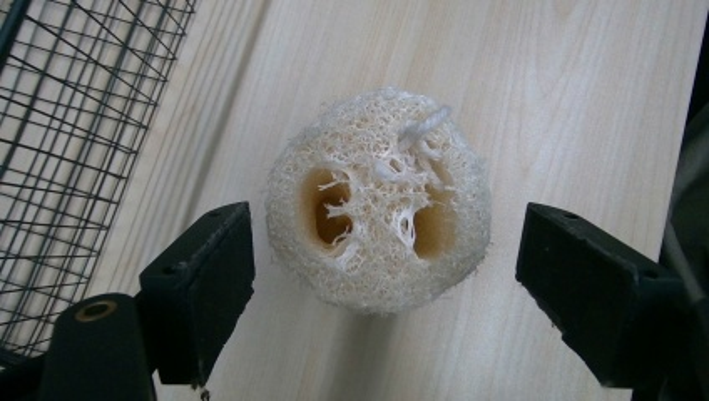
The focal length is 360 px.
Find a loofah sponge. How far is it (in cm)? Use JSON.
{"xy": [377, 201], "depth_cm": 9.5}
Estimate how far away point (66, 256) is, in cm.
17.2
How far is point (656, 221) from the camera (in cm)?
16.8
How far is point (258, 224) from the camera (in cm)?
17.5
